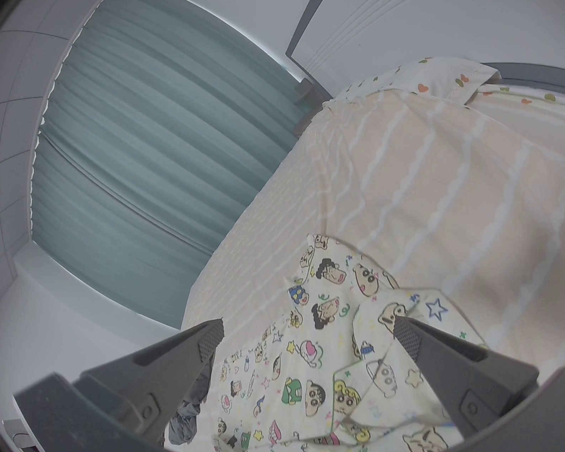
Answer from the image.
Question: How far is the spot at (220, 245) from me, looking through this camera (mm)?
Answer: ~1373 mm

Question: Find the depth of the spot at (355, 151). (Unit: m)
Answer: ~0.359 m

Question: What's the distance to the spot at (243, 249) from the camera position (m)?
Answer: ~0.885 m

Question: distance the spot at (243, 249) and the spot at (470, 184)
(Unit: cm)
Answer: ~85.8 cm

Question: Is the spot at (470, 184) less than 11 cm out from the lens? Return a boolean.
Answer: False

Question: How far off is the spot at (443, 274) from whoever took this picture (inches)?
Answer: ~6.6 in

